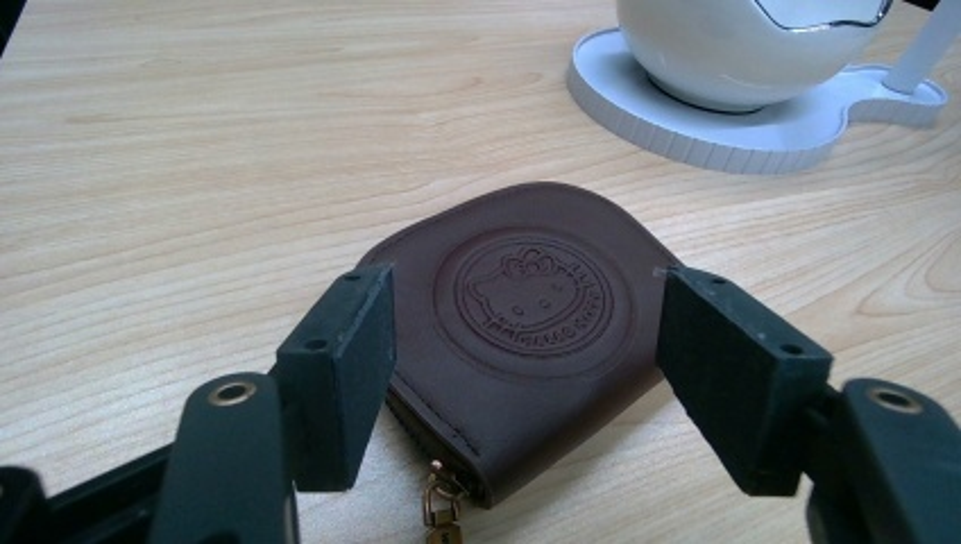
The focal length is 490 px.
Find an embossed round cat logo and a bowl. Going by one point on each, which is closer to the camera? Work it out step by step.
Embossed round cat logo: pixel (531, 289), depth ≈ 15.2 cm
Bowl: pixel (733, 53), depth ≈ 23.4 cm
Depths: 15.2 < 23.4
Answer: embossed round cat logo
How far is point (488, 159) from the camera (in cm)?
24.7
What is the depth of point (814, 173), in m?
0.271
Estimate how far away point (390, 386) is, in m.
0.130
